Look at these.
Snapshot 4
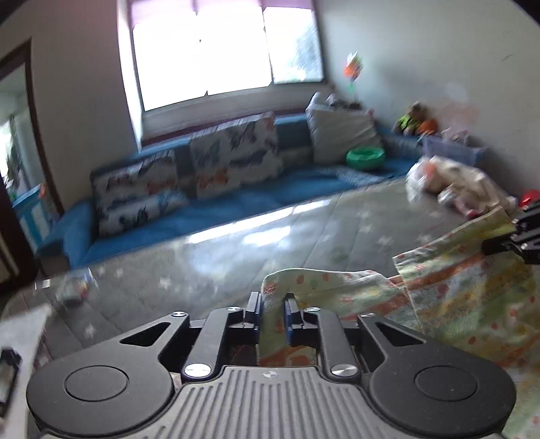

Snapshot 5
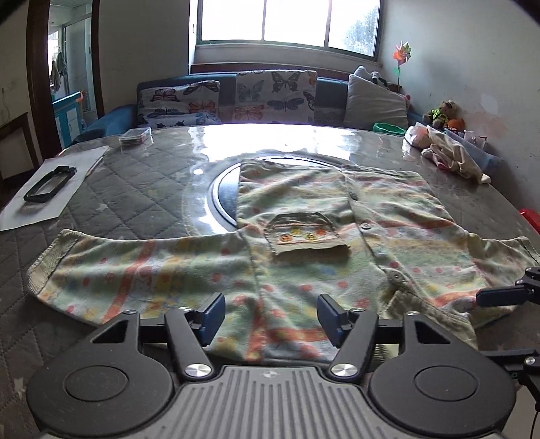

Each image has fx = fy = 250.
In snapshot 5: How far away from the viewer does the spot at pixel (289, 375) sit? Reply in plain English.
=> Seen from the camera, the spot at pixel (289, 375) lies at a depth of 0.056 m.
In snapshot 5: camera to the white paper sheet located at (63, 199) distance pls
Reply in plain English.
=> The white paper sheet located at (63, 199) sits 0.308 m from the camera.
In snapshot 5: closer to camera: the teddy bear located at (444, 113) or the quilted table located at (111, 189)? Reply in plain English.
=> Between the teddy bear located at (444, 113) and the quilted table located at (111, 189), the one more in the foreground is the quilted table.
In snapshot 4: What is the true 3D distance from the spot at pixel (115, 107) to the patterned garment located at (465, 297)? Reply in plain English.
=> A straight line from the spot at pixel (115, 107) to the patterned garment located at (465, 297) would be 2.011 m long.
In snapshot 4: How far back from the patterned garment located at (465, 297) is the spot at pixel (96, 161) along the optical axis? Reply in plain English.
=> The depth of the spot at pixel (96, 161) exceeds that of the patterned garment located at (465, 297) by 1.278 m.
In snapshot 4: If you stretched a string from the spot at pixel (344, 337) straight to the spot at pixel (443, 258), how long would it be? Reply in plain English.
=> The distance separating the spot at pixel (344, 337) and the spot at pixel (443, 258) is roughly 0.209 m.
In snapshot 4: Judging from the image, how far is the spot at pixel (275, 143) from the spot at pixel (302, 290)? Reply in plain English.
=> The distance from the spot at pixel (275, 143) to the spot at pixel (302, 290) is 1.646 m.
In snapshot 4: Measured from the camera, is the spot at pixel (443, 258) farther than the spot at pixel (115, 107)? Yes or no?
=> no
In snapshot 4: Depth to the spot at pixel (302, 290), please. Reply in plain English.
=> The camera depth at the spot at pixel (302, 290) is 0.169 m.
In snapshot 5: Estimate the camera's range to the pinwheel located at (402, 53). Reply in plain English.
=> The picture puts the pinwheel located at (402, 53) at a depth of 1.617 m.
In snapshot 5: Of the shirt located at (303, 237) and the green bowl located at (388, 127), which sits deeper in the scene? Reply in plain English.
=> Of the shirt located at (303, 237) and the green bowl located at (388, 127), the more remote from the camera is the green bowl.
